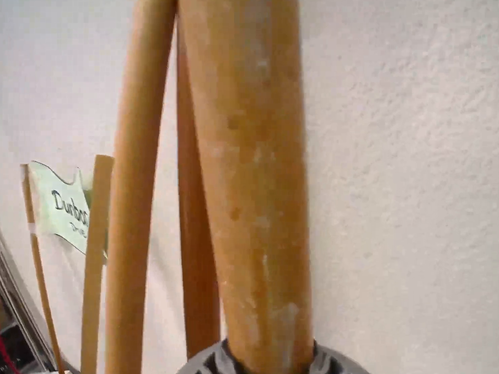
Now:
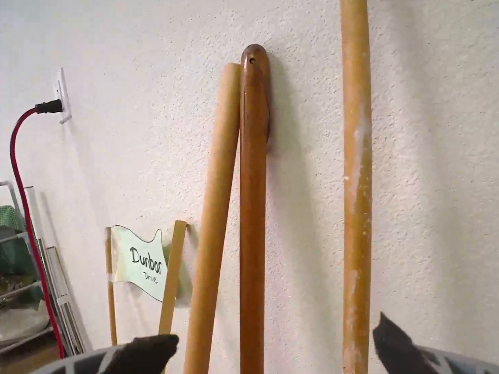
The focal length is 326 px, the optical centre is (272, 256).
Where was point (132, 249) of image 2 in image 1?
[54, 193]
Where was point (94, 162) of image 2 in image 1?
[5, 80]
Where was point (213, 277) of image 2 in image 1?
[135, 251]
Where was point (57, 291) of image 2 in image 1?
out of view
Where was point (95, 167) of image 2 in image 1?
[6, 87]
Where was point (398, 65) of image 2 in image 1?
out of view
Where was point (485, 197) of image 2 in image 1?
out of view
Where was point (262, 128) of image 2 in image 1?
out of view
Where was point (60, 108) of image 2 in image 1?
out of view
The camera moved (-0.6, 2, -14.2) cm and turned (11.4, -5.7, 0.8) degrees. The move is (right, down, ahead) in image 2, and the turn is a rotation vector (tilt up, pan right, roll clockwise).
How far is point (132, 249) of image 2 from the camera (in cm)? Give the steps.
In image 1: (54, 193)
Lens distortion: too large to triangulate
Depth ≈ 68.0 cm
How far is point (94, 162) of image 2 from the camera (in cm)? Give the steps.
In image 1: (5, 80)
Lens distortion: too large to triangulate
Depth ≈ 69.6 cm
